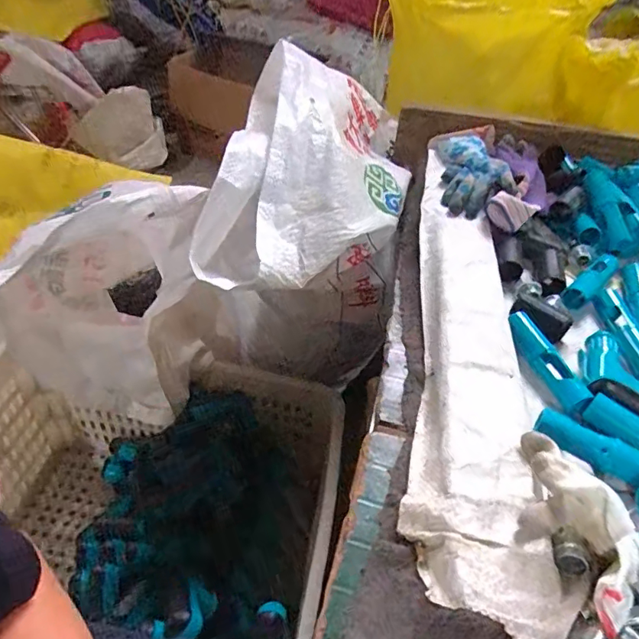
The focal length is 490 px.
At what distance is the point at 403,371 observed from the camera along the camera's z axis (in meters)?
0.515

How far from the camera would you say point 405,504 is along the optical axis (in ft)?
1.270

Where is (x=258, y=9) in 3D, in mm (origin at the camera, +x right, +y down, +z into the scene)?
(-286, -1459, 2306)

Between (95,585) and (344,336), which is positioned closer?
(95,585)

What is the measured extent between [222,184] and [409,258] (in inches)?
10.19

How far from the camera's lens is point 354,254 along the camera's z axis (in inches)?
25.13

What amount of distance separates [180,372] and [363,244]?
14.47 inches

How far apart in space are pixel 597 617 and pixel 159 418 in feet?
2.267

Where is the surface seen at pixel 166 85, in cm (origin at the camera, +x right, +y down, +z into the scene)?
(-74.1, -112.8, 236.7)

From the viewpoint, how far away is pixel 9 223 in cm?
139.1

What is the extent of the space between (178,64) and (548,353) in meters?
2.265

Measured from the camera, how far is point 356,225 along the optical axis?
0.597 m

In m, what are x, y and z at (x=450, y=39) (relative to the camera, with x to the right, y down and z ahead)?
(0.263, -0.561, 0.982)

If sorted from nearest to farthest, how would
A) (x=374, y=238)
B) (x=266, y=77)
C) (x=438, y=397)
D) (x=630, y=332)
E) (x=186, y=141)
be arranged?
(x=438, y=397)
(x=630, y=332)
(x=374, y=238)
(x=266, y=77)
(x=186, y=141)

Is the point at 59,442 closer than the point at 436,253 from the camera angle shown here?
No

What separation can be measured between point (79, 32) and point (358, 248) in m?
2.336

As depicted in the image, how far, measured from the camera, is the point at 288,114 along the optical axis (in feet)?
2.125

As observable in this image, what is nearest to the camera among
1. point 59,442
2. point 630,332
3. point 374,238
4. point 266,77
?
point 630,332

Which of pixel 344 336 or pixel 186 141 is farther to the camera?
pixel 186 141

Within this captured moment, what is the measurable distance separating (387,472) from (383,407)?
0.072 m

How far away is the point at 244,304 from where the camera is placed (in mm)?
1015

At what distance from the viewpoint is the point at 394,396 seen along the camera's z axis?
0.490 meters

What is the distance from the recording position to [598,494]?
1.066 ft
